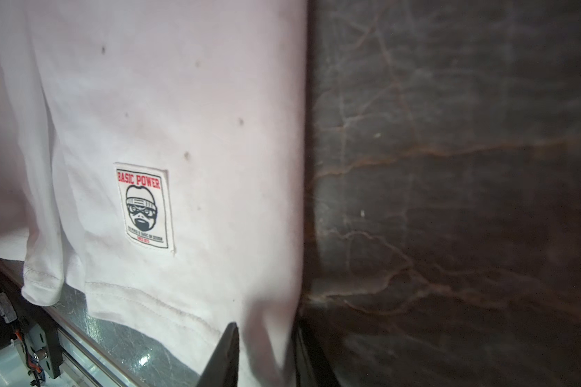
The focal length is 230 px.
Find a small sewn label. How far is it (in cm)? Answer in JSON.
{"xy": [141, 182], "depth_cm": 10.7}
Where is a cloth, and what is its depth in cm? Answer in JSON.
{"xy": [139, 103], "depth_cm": 9.4}
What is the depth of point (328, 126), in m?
0.070
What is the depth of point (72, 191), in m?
0.141
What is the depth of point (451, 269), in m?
0.064
